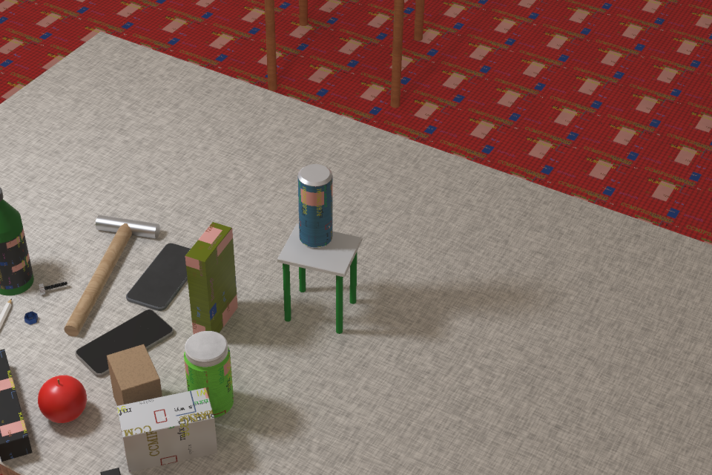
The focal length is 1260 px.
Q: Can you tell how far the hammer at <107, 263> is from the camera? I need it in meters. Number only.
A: 2.13
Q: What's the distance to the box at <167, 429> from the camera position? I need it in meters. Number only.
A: 1.80
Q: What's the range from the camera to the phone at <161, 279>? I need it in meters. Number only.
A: 2.13
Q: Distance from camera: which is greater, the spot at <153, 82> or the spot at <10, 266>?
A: spot at <153, 82>
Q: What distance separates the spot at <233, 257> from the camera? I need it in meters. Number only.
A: 2.01
